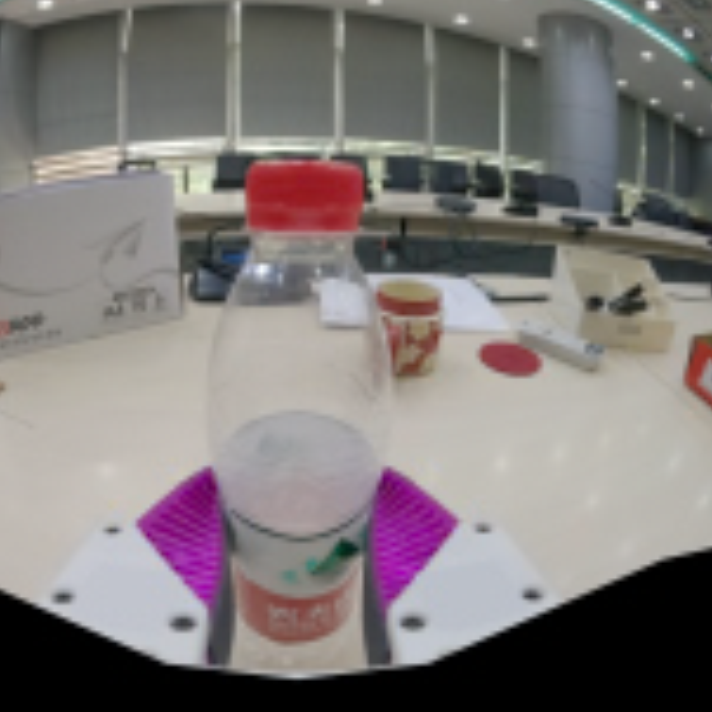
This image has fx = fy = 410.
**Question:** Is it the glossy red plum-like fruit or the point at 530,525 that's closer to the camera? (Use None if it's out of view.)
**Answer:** None

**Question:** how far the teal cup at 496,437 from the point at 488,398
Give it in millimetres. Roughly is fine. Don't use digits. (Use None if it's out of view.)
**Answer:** None

**Question:** How far is the point at 96,124 from me, looking through this camera, in millimetres? Roughly is fine. Don't use digits.
**Answer:** Three thousand six hundred twenty-five millimetres

**Question:** How far away from the viewer does the paper cup sit, in millimetres? Roughly is fine. Don't use digits. (Use None if it's out of view.)
**Answer:** Four hundred forty-three millimetres

